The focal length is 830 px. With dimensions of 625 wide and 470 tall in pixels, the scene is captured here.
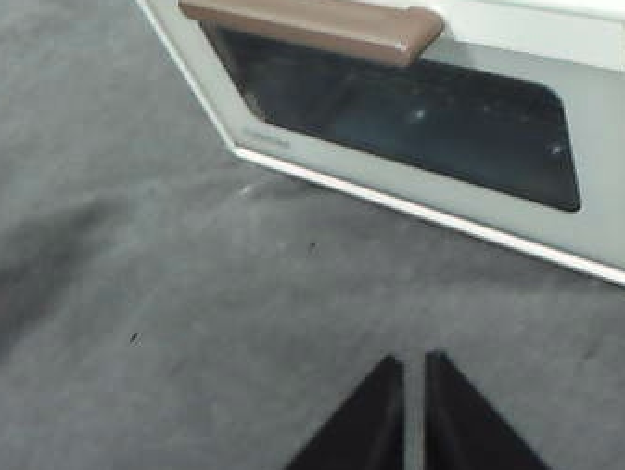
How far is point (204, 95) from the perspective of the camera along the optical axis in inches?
21.38

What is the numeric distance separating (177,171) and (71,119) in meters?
0.140

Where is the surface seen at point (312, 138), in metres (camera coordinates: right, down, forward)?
(0.000, -0.059, 0.508)

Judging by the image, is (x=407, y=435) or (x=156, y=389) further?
(x=156, y=389)

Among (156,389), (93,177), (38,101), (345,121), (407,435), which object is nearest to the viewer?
(407,435)

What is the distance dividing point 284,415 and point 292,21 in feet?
0.717

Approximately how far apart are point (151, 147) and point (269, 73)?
20.2 cm

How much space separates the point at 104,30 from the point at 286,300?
15.34 inches

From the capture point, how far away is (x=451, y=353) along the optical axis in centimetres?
45.2

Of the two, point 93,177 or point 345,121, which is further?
point 93,177

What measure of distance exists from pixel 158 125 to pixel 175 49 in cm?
16.1

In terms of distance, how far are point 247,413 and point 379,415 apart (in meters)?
0.386

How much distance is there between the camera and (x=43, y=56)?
2.588 feet

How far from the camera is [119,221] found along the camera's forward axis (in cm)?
61.3

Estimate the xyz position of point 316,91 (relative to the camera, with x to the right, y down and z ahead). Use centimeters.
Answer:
(0.2, -8.0, 46.5)

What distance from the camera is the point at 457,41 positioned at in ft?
1.122

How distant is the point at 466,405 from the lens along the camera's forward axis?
0.104 metres

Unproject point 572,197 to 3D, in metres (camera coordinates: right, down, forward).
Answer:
(0.123, -0.017, 0.386)

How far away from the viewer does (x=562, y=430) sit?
15.91 inches

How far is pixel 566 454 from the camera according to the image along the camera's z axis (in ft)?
1.301

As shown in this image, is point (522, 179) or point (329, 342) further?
point (329, 342)

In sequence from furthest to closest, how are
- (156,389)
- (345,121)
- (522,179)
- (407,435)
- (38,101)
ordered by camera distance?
(38,101) > (156,389) > (345,121) > (407,435) > (522,179)

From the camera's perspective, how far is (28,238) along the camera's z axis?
636 mm
